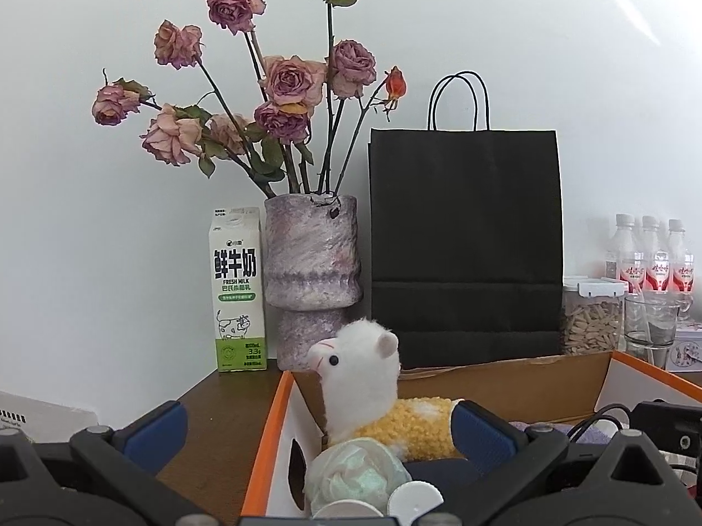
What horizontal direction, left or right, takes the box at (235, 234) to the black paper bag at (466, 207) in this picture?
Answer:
right
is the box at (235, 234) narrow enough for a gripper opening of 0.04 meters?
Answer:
no
